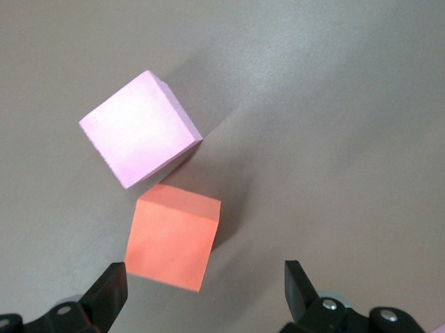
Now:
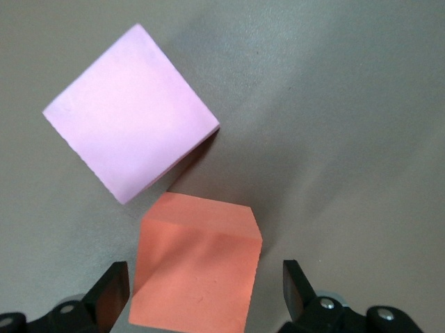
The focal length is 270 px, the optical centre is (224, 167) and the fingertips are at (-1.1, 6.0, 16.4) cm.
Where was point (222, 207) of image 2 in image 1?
[198, 199]
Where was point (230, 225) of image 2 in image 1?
[200, 211]
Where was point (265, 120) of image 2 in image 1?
[238, 137]
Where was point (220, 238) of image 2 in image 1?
[190, 219]
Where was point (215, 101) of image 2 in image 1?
[201, 120]
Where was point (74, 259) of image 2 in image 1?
[85, 227]
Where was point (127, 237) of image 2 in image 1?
[126, 214]
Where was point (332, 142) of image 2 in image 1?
[287, 156]
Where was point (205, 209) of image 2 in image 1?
[185, 198]
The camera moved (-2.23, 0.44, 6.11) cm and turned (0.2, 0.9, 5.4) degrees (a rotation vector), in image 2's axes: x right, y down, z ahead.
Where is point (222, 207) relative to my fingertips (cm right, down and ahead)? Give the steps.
Same point in image 1: (198, 199)
Lens distortion: small
Corrected for the turn = (198, 199) rotated by (-0.2, -0.9, -5.4) degrees = (197, 203)
Shift in x = 197 − 222 = -25 px
Pixels from centre = 197 − 224 = -27 px
Depth = (focal length × move right − pixels from centre × move ahead) / shift = (270 × (-2.23) − (-27) × 6.11) / (-25) = (-602.1 − (-164.97)) / (-25) = -437.13 / (-25) = 17.5 cm
Right of the camera = (x − centre x) × depth / focal length = (222 − 224) × 17.5 / 270 = -0.1 cm
Down from the camera = (y − centre y) × depth / focal length = (207 − 167) × 17.5 / 270 = 2.6 cm
From the fingertips = (right, down, depth) − fingertips = (-0.1, 2.6, 17.5) − (-1.1, 6.0, 16.4) = (1.0, -3.4, 1.1) cm
Would closing now pinch that exact spot? no
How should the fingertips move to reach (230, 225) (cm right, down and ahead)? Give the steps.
Same point in image 1: (200, 211)
Lens distortion: small
Corrected for the turn = (200, 211) rotated by (-0.2, -0.9, -5.4) degrees = (200, 214)
Shift in x = 200 − 230 = -30 px
Pixels from centre = 200 − 224 = -24 px
Depth = (focal length × move right − pixels from centre × move ahead) / shift = (270 × (-2.23) − (-24) × 6.11) / (-30) = (-602.1 − (-146.64)) / (-30) = -455.46 / (-30) = 15.2 cm
Right of the camera = (x − centre x) × depth / focal length = (230 − 224) × 15.2 / 270 = 0.3 cm
Down from the camera = (y − centre y) × depth / focal length = (225 − 167) × 15.2 / 270 = 3.3 cm
From the fingertips = (right, down, depth) − fingertips = (0.3, 3.3, 15.2) − (-1.1, 6.0, 16.4) = (1.4, -2.7, -1.2) cm
Would closing now pinch that exact spot? no
